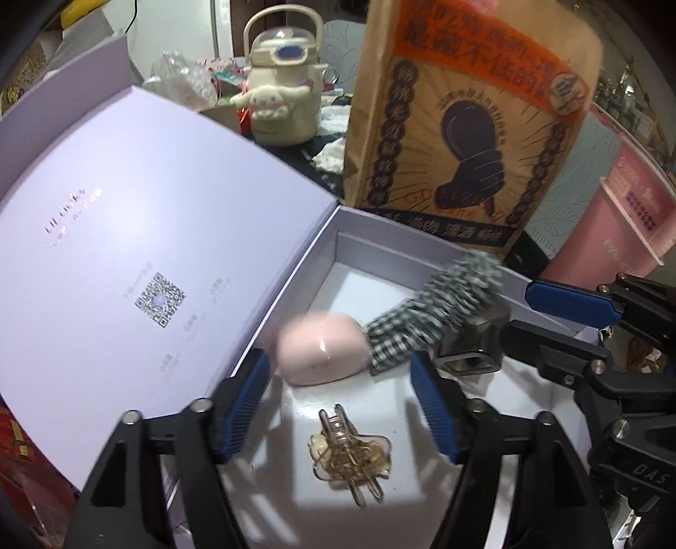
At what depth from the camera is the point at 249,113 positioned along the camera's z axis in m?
0.266

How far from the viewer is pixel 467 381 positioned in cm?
15.9

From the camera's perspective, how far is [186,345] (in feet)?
0.317

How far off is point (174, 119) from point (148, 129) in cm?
2.1

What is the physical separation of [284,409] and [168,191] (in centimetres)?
14.4

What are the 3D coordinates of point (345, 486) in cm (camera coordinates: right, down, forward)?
(0.5, 12.0, 12.1)

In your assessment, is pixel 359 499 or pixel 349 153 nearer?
pixel 359 499

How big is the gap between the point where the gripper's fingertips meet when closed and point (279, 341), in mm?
32

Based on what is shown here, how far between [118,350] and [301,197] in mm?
129

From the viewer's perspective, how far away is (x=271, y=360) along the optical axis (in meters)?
0.143

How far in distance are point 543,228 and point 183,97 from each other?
2.701 feet

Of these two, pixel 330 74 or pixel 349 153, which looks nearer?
pixel 349 153

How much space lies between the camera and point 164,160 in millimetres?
115

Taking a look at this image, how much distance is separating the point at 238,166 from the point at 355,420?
0.561 feet

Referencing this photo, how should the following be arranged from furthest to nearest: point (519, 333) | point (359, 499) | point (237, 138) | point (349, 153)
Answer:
point (349, 153)
point (237, 138)
point (359, 499)
point (519, 333)

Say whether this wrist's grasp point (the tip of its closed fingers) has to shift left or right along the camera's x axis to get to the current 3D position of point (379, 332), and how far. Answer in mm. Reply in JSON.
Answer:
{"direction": "right", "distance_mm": 26}

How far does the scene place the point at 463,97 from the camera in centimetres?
10.2

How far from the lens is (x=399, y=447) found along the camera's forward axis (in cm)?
13.6

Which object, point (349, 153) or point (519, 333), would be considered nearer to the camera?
point (519, 333)

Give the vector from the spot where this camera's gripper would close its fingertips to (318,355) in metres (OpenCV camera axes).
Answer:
(-0.009, 0.000, -0.003)

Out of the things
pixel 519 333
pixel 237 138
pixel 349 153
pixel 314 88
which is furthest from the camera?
pixel 314 88

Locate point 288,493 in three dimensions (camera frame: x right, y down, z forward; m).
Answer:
(-0.029, 0.124, 0.117)

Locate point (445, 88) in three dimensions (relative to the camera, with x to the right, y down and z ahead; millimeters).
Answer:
(58, -106, 100)

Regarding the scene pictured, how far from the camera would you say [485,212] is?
0.548ft

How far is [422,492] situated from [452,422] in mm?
103

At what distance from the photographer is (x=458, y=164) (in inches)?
5.50

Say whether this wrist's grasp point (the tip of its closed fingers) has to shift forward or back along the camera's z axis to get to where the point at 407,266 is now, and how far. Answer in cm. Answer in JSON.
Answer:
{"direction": "forward", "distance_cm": 4.8}
